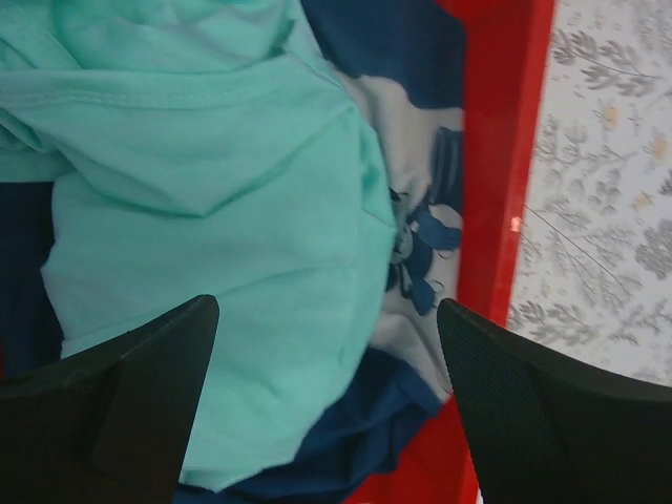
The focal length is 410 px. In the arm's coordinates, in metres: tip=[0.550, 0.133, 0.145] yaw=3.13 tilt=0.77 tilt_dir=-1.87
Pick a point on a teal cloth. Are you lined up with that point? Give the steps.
Teal cloth: at (213, 162)
Where the gripper would land if lowered straight down: (297, 276)
Offset right in the picture ~ -0.037 m
Offset up in the picture ~ 0.054 m
Picture right, in the arm's axes = (cos(yaw), sin(yaw)) = (cos(3.13), sin(3.13)) = (-1.000, 0.012)
Picture up, in the arm's axes = (-sin(yaw), cos(yaw)) = (-0.012, -1.000)
Move = offset right * picture right + offset up * picture up = -0.037 * (-1.000, 0.012) + 0.054 * (-0.012, -1.000) = (0.036, -0.054) m
New position = tip + move = (0.550, 0.133) + (0.036, -0.054) = (0.586, 0.079) m
Distance to move = sqrt(0.036**2 + (-0.054)**2) = 0.065 m
Lined up (within 0.02 m)? 0.065 >= 0.02, so no
